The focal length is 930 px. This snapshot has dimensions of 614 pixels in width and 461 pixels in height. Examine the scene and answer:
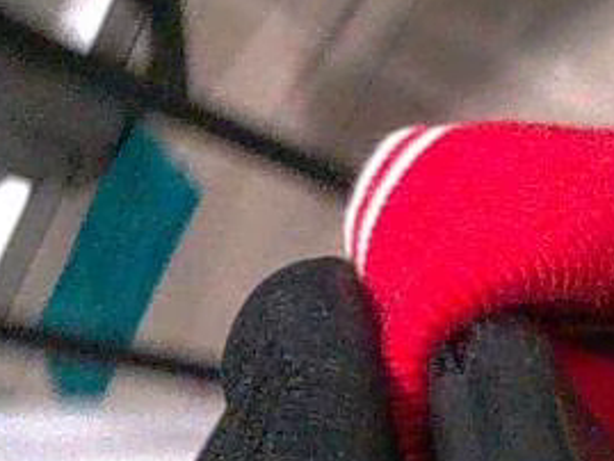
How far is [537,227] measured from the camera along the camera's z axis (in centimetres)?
7.8

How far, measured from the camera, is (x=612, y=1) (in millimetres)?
956

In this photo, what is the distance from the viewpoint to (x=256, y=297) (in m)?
0.08

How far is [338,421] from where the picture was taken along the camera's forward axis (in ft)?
0.21

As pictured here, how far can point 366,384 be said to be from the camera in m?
0.07

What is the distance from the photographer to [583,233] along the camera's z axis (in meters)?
0.08

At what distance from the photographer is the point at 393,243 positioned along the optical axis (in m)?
0.08

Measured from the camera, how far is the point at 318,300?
7.6 centimetres

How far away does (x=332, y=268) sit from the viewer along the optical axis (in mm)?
82
